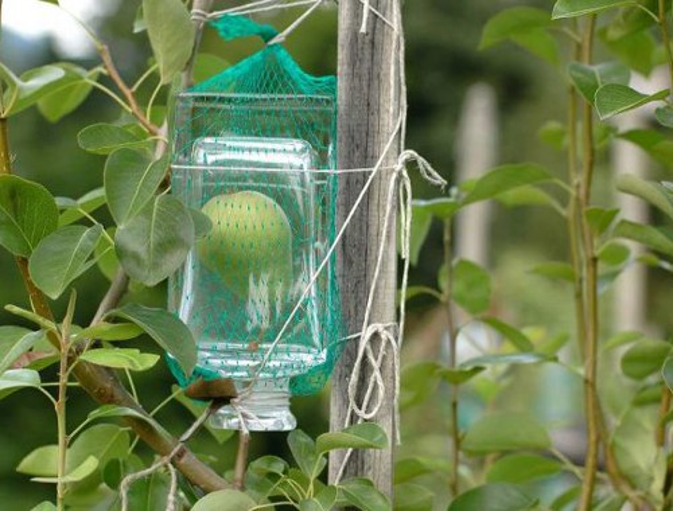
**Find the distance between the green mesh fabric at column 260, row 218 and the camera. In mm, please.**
About 1169 mm.

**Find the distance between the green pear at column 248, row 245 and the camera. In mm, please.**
About 1177 mm.

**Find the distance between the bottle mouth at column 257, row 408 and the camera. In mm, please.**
About 1198 mm.

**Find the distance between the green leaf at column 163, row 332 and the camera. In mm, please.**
About 1087 mm.

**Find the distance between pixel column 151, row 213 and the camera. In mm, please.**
About 1088 mm.

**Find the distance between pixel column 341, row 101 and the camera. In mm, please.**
About 1207 mm.

